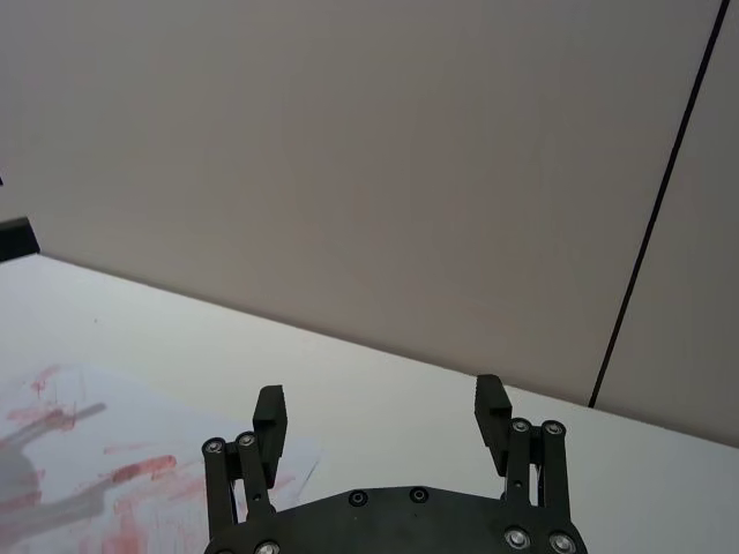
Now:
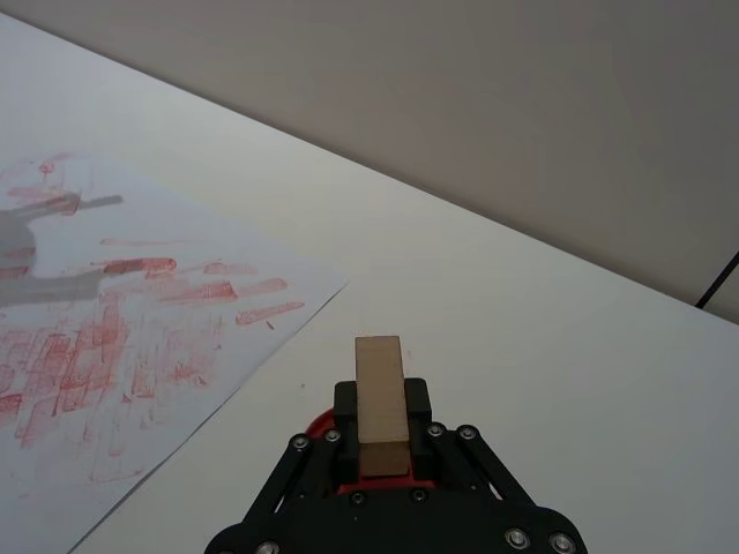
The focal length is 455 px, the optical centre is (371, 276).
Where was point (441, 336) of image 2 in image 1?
[408, 484]
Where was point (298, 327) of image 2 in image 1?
[292, 500]
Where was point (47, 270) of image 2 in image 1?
[60, 490]
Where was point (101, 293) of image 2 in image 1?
[114, 504]
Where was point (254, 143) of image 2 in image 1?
[220, 327]
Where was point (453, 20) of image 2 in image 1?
[373, 227]
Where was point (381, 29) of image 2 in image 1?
[319, 233]
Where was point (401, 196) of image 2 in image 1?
[353, 358]
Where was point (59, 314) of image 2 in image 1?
[80, 533]
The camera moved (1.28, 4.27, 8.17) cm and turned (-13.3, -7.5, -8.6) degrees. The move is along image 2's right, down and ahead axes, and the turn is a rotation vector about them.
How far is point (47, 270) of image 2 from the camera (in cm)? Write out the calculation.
In image 1: (60, 490)
Lens distortion: small
Without the rotation = (60, 490) rotated by (13.3, 7.5, 8.6) degrees = (140, 324)
Parallax in x = 140 - 47 = 93 px
Pixels from centre = 140 - 371 = -231 px
Depth = (focal length * move right - pixels from centre * move ahead) / parallax = (455 * 1.28 - (-231) * 8.17) / 93 = (582.4 - (-1887.27)) / 93 = 2469.67 / 93 = 26.6 cm
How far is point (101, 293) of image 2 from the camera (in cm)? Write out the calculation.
In image 1: (114, 504)
Lens distortion: small
Without the rotation = (114, 504) rotated by (13.3, 7.5, 8.6) degrees = (183, 344)
Parallax in x = 183 - 101 = 82 px
Pixels from centre = 183 - 371 = -188 px
Depth = (focal length * move right - pixels from centre * move ahead) / parallax = (455 * 1.28 - (-188) * 8.17) / 82 = (582.4 - (-1535.96)) / 82 = 2118.36 / 82 = 25.8 cm
